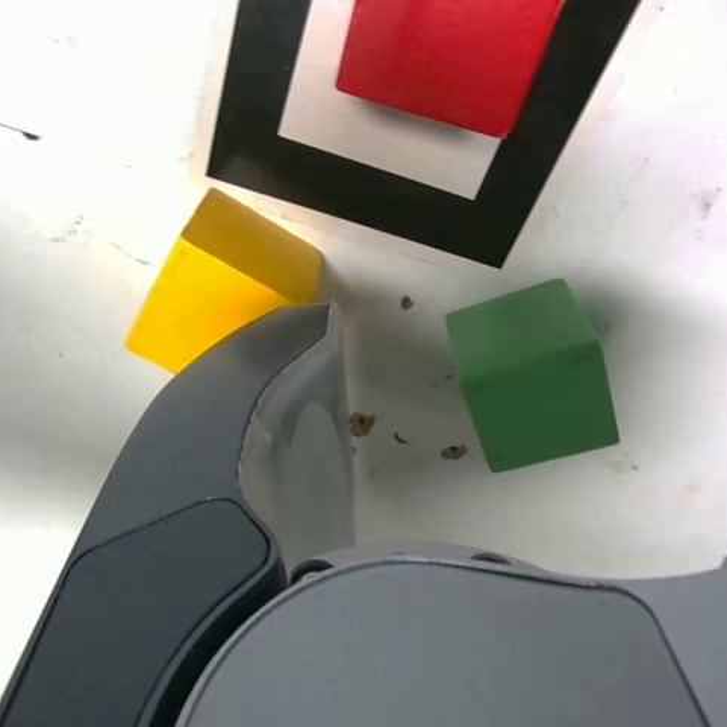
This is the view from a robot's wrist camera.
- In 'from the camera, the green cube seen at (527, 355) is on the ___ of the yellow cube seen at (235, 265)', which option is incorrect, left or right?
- left
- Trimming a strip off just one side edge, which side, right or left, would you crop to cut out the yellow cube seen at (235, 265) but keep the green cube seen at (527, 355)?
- left
